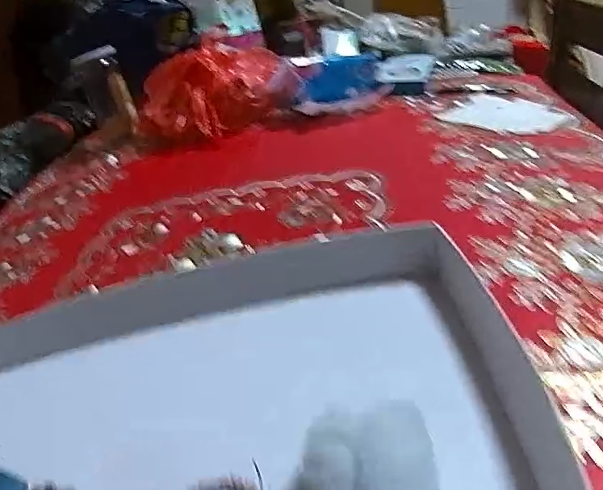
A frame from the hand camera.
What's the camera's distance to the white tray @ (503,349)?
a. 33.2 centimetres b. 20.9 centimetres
b.
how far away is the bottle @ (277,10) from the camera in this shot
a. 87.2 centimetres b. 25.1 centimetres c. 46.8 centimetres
a.
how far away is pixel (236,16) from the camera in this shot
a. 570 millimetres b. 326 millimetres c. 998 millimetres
c.
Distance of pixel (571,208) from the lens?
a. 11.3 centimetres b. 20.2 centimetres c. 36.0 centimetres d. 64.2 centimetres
c.
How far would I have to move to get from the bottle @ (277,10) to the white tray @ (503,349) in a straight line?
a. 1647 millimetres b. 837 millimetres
b.
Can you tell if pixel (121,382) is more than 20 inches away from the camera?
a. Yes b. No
b.
